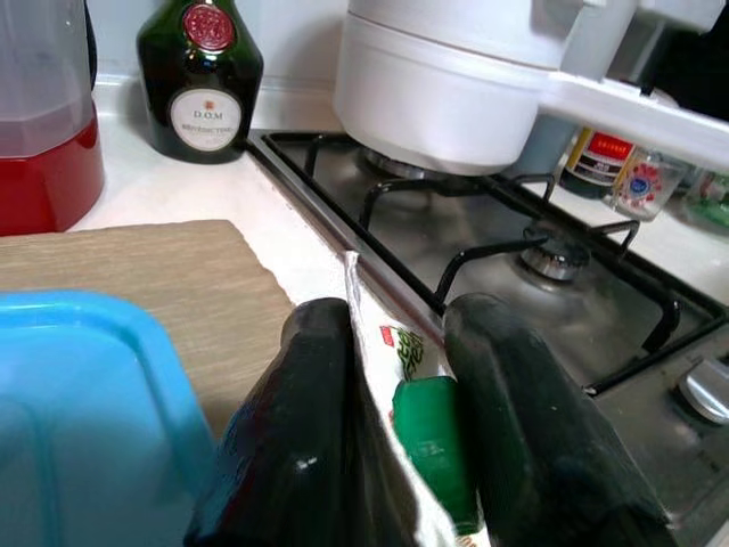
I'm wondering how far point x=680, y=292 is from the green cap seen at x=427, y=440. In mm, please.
They're about 419 mm apart.

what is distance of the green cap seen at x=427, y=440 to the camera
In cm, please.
Depth: 7.0 cm.

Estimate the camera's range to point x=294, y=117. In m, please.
Somewhere near 0.548 m.

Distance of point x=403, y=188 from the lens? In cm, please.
Somewhere near 36.9 cm.

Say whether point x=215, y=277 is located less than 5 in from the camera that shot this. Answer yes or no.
No.

